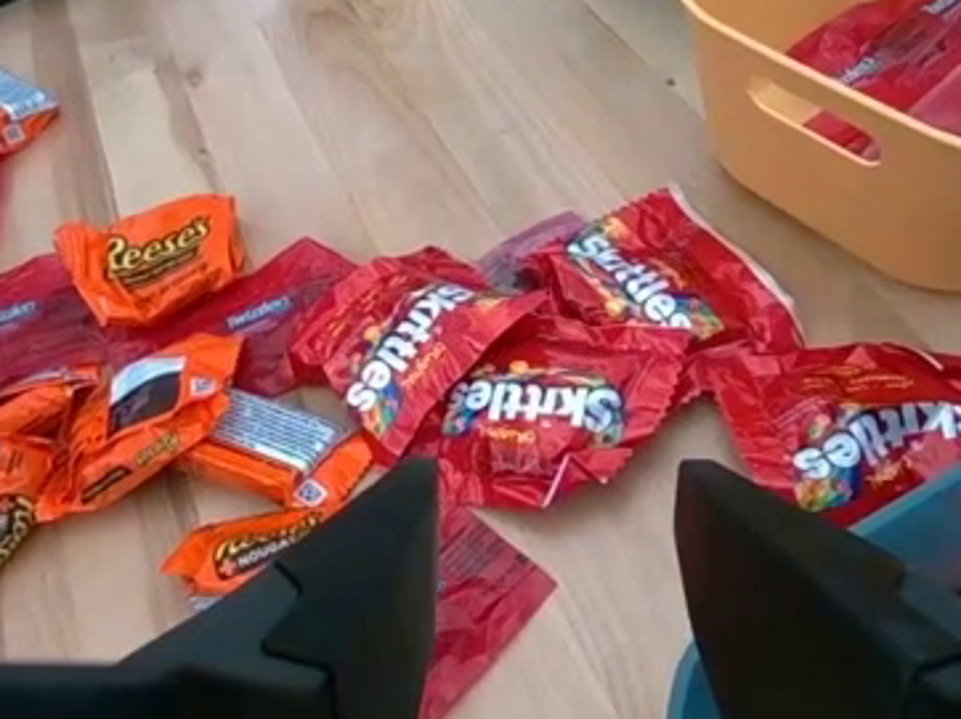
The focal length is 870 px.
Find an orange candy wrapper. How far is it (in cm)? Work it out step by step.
Position in the image: (149, 263)
Endpoints: (75, 281), (241, 244)
Size in the image = √((241 − 75)² + (281 − 244)²) = 170 px
Actual size ≈ 6.3 cm
Depth = focal length × actual size / size in the image = 870 × 6.3 / 170 = 32.2 cm
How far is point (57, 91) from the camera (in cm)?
45.1
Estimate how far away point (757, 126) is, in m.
0.276
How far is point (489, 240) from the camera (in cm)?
33.2
